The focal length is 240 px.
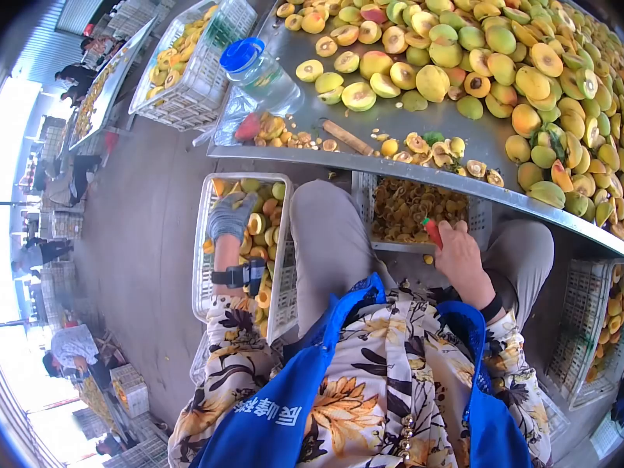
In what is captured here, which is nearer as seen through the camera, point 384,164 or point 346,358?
point 346,358

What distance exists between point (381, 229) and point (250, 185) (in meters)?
0.43

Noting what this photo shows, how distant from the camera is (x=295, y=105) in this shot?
1.635 ft

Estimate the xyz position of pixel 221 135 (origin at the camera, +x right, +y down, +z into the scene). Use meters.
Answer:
(-0.214, -0.232, 0.503)

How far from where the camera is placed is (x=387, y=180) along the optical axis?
2.514 feet

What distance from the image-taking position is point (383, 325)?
11.35 inches

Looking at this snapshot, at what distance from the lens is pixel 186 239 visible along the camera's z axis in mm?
1186

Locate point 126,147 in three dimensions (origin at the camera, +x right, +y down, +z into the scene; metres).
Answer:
(-1.674, -0.783, 1.563)

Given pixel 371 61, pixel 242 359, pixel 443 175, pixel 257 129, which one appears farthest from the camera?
pixel 257 129

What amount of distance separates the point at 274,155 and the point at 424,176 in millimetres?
284

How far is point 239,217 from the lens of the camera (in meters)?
0.40

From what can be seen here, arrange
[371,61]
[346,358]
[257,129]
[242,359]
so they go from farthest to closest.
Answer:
[257,129] > [371,61] > [242,359] > [346,358]

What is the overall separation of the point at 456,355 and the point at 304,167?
0.85 metres

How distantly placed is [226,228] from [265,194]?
0.35m

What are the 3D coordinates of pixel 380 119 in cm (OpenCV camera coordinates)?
(13.5, -23.1, 42.9)

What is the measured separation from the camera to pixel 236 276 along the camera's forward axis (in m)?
0.38

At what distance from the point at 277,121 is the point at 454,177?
385 mm

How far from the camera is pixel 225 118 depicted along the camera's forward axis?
0.50 metres

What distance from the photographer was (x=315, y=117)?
18.81 inches

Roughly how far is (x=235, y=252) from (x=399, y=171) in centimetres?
30.3

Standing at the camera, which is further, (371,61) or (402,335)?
(371,61)

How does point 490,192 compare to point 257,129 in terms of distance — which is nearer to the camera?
point 490,192

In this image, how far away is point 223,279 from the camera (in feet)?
1.20
